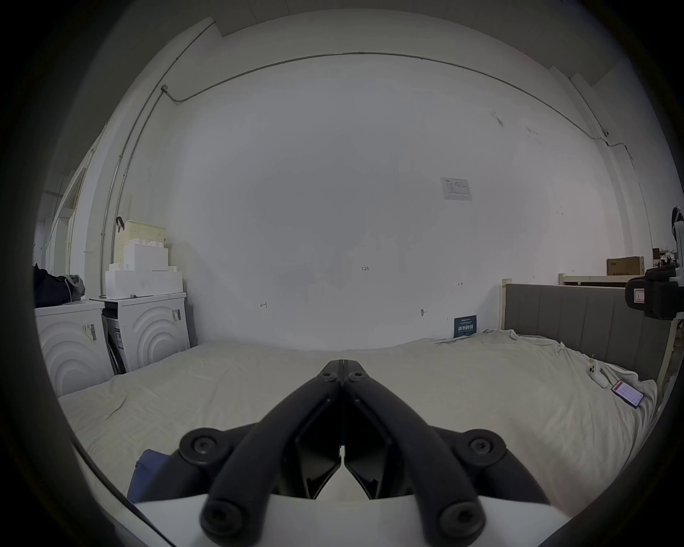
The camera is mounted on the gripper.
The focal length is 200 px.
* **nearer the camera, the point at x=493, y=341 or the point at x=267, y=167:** point at x=493, y=341
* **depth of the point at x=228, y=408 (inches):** 19.0
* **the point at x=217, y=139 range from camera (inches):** 48.4
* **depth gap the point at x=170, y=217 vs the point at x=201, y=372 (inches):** 22.4
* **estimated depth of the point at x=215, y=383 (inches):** 24.5
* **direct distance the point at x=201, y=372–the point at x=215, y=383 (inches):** 5.7
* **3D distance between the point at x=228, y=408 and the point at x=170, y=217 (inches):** 64.2
